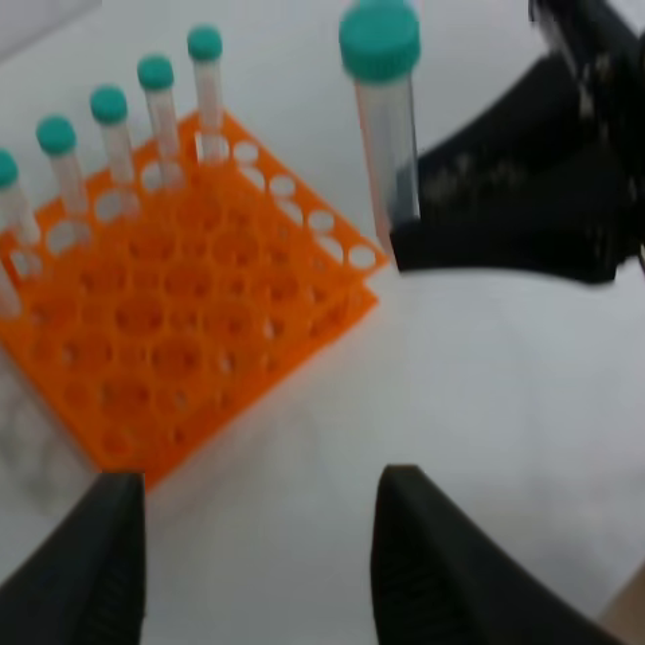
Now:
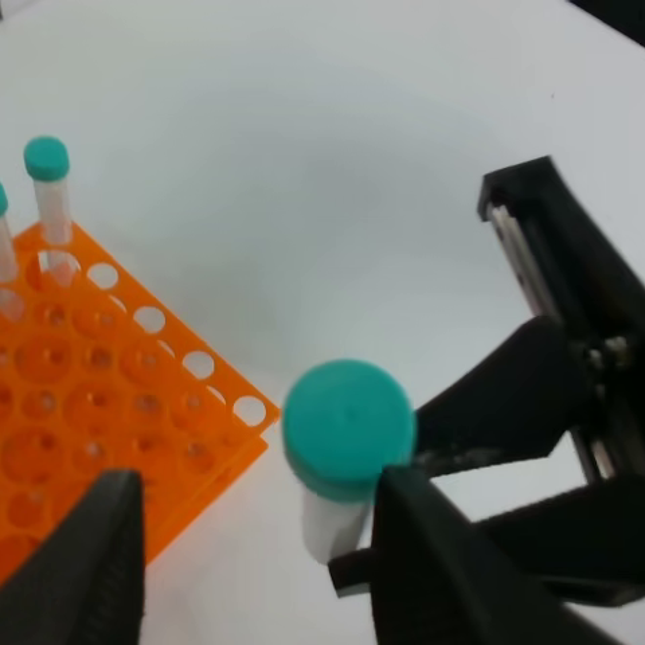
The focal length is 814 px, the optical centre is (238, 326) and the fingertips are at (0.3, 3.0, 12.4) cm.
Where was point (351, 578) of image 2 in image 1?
[410, 255]
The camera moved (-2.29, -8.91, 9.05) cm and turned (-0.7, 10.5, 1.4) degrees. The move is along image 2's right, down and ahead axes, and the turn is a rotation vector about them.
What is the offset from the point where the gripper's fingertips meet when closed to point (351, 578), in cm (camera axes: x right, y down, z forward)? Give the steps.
Match in image 1: (410, 255)
Lens distortion: small
Corrected for the turn = (410, 255) rotated by (0.7, -10.5, -1.4) degrees = (257, 244)
Shift in y = 244 - 578 = -334 px
Pixels from centre = 244 - 326 = -82 px
Depth = (focal length · move down - pixels from centre · move ahead) / shift = (814 · (-8.91) - (-82) · 9.05) / (-334) = (-7252.74 - (-742.1)) / (-334) = -6510.64 / (-334) = 19.5 cm
Right of the camera = (x - centre x) · depth / focal length = (351 - 238) · 19.5 / 814 = 2.7 cm
Down from the camera = (y - centre y) · depth / focal length = (578 - 326) · 19.5 / 814 = 6.0 cm
From the fingertips = (right, down, depth) - fingertips = (2.7, 6.0, 19.5) - (0.3, 3.0, 12.4) = (2.4, 3.0, 7.1) cm
If I closed now, would that point be between the fingertips? no
